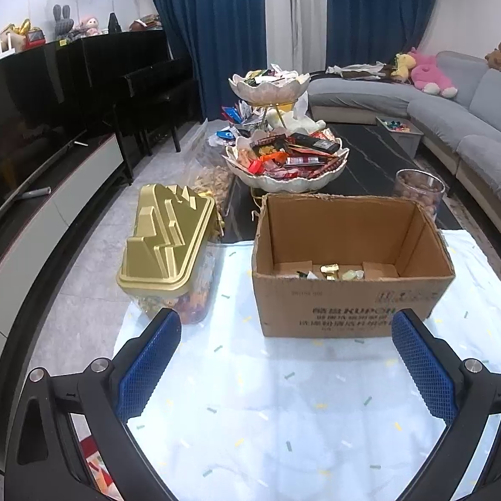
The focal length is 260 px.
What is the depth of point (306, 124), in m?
0.785
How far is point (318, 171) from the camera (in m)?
0.546
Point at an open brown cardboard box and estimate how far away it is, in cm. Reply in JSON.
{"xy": [349, 301], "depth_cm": 28.7}
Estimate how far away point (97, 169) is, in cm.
117.5
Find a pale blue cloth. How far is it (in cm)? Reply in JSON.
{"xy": [289, 407], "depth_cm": 29.1}
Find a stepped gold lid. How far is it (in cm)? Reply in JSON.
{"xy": [166, 241], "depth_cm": 34.0}
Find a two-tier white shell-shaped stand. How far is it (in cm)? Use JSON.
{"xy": [287, 160], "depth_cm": 53.2}
